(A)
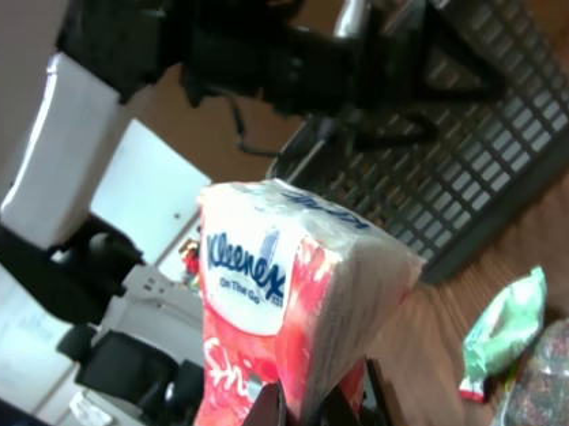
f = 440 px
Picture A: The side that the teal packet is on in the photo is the right.
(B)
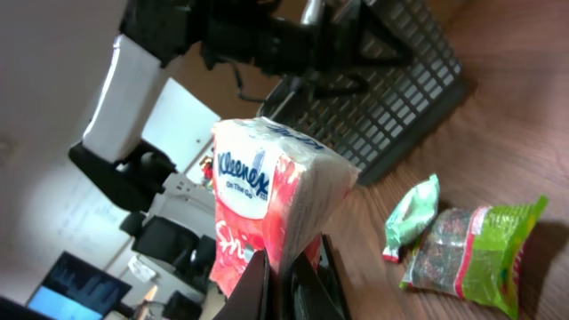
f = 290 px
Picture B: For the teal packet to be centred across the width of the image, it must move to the left.
